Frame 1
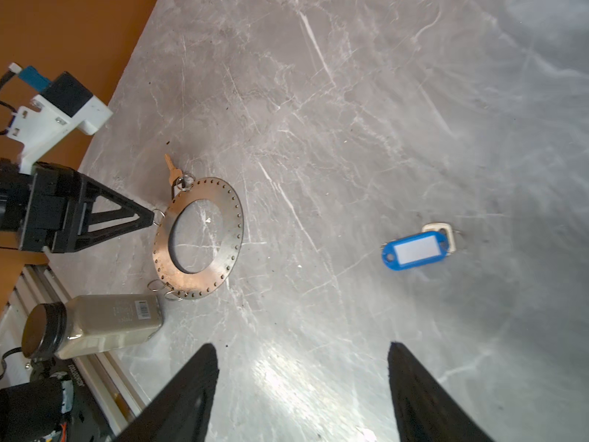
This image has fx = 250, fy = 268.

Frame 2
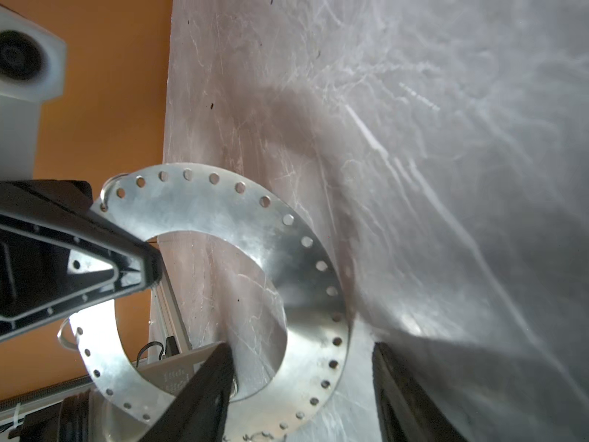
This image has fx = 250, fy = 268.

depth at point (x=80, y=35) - 37.1 cm.
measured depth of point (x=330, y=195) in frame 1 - 23.8 cm.
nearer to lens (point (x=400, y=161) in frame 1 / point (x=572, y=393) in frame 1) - Point (x=572, y=393) in frame 1.
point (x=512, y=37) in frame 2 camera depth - 6.3 cm.
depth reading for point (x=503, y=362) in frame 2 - 6.7 cm.
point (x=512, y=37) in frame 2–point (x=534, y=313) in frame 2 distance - 6.8 cm.
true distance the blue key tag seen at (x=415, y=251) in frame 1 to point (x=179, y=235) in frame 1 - 27.8 cm.
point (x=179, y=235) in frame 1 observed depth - 32.7 cm.
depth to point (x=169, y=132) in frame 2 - 40.9 cm.
